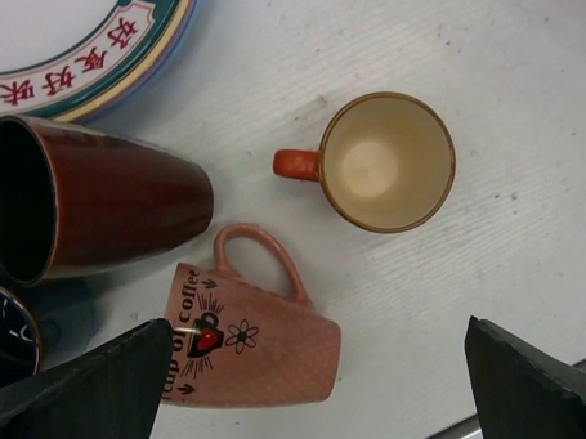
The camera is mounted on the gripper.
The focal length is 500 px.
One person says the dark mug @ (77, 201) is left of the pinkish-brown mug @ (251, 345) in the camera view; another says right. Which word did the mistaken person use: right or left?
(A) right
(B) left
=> (A) right
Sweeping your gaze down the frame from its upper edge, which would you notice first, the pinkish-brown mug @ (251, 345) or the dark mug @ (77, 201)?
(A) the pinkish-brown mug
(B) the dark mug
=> (B) the dark mug
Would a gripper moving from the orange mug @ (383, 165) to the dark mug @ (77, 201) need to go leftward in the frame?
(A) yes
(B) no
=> (A) yes
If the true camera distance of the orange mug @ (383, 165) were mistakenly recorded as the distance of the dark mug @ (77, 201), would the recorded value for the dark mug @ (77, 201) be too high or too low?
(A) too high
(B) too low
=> (A) too high
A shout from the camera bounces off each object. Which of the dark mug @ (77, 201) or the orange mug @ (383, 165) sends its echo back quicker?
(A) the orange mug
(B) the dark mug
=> (B) the dark mug
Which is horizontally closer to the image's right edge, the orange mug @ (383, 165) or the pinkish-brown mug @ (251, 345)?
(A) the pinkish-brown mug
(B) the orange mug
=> (B) the orange mug
